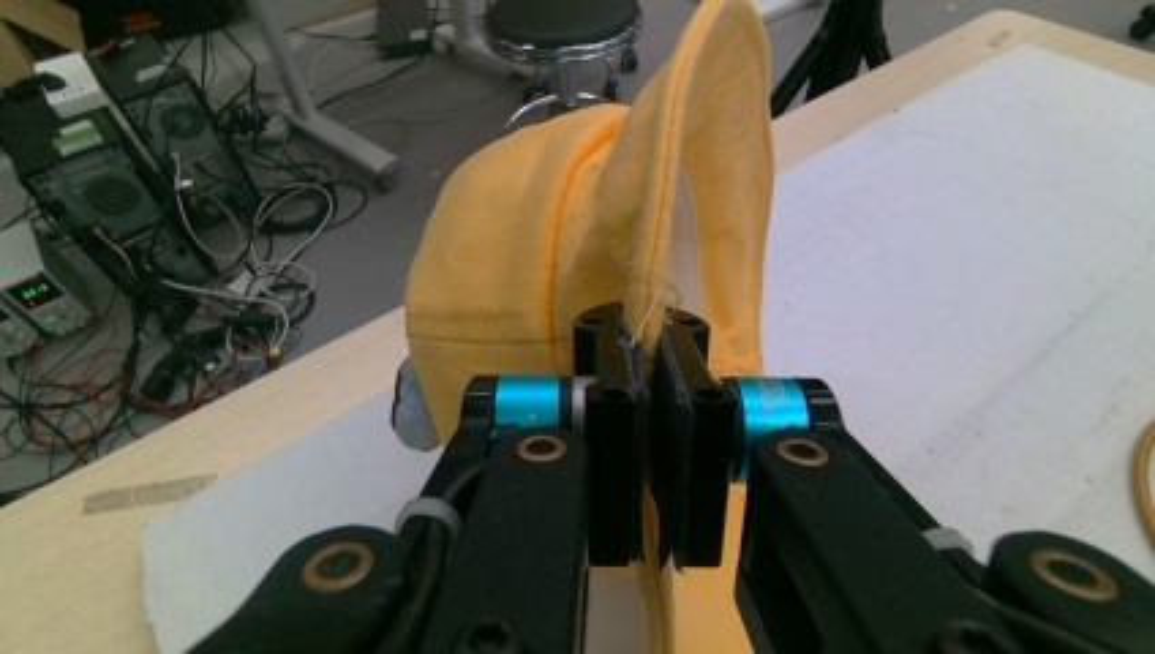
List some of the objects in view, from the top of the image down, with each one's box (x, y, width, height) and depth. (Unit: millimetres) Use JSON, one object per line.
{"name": "black tripod", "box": [771, 0, 120, 117], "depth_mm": 1301}
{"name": "black computer tower", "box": [84, 35, 175, 191], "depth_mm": 1219}
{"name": "black computer tower", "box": [0, 93, 215, 209], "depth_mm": 1053}
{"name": "grey power supply", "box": [0, 223, 93, 112], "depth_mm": 1160}
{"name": "grey power supply", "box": [0, 302, 38, 58], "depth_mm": 1198}

